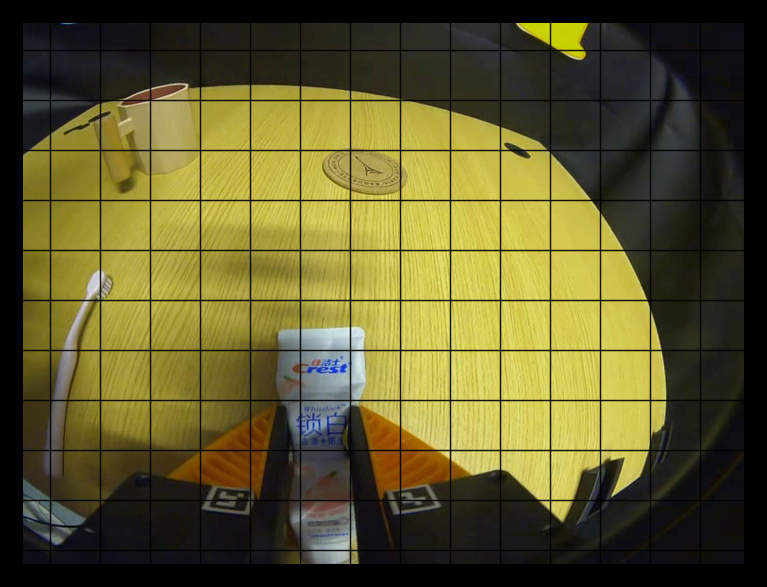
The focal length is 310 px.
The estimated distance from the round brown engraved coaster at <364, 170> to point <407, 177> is 2 inches.
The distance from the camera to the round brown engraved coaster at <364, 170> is 11 inches.
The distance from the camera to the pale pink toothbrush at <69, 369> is 4 inches.
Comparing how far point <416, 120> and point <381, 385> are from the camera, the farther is point <416, 120>.
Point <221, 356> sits 6 inches from the camera.
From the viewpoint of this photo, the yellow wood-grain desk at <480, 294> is 9 inches away.
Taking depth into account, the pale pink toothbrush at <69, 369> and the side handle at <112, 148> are 8 inches apart.
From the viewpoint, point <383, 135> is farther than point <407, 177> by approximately 2 inches.
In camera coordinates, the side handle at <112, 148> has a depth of 6 inches.
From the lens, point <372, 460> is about 4 inches away.
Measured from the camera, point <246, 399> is 6 inches away.
